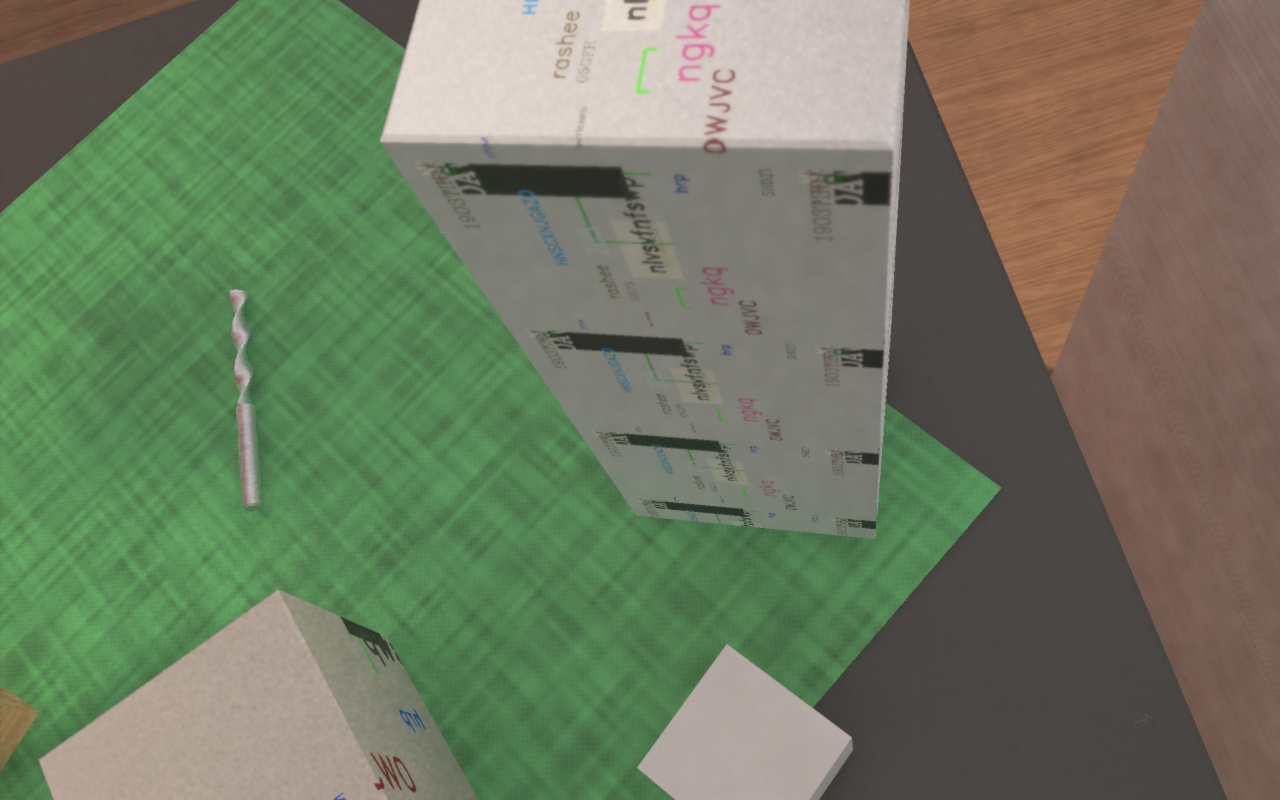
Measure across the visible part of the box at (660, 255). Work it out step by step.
Real span: about 7.3 cm
Edge pixels: (450, 244), (893, 269)
Apparent span = sqrt((893 - 450)^2 + (269 - 244)^2) = 444 px
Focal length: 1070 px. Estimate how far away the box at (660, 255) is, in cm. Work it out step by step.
Depth = focal length * real span / apparent span = 1070 * 7.3 / 444 = 17.6 cm
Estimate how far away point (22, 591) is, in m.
0.360
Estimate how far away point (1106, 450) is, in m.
1.005
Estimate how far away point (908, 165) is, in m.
0.360
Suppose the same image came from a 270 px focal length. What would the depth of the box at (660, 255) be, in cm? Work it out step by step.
Depth = focal length * real span / apparent span = 270 * 7.3 / 444 = 4.4 cm
